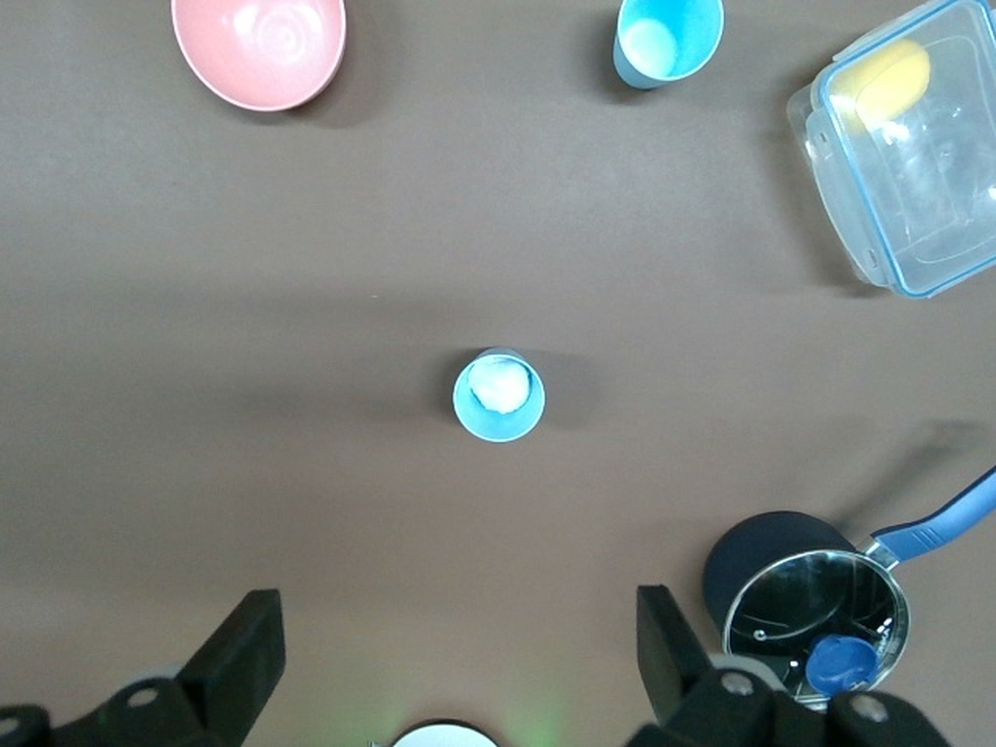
Is the blue cup at (495,427) positioned less than 8 inches from the arm's fingertips? -> no
